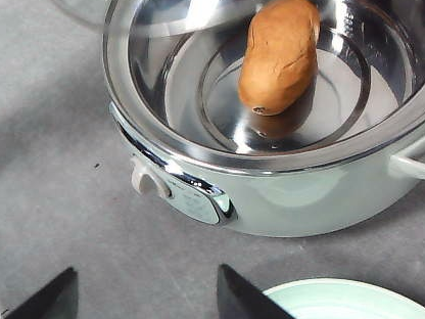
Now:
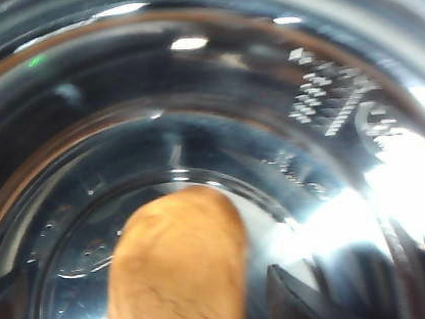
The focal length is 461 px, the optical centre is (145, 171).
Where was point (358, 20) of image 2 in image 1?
out of view
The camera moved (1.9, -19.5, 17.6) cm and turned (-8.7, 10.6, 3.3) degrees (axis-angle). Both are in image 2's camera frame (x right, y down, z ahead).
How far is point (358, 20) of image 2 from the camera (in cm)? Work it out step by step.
Match in image 1: out of view, so can't triangulate
Depth by eye ≈ 12.9 cm
